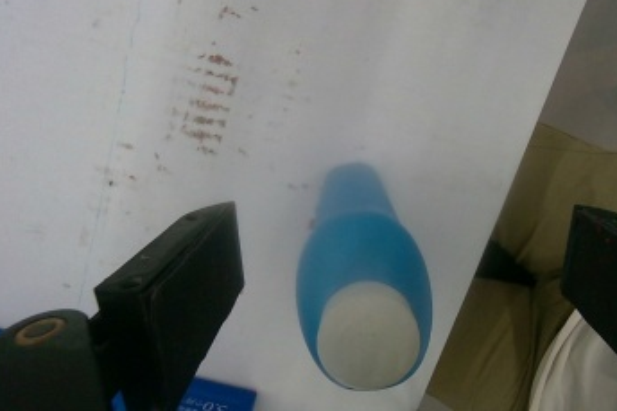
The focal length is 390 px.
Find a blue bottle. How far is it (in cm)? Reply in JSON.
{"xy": [363, 286], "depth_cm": 12.5}
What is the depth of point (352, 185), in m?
0.254
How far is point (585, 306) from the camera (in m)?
0.089
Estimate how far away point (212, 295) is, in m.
0.080
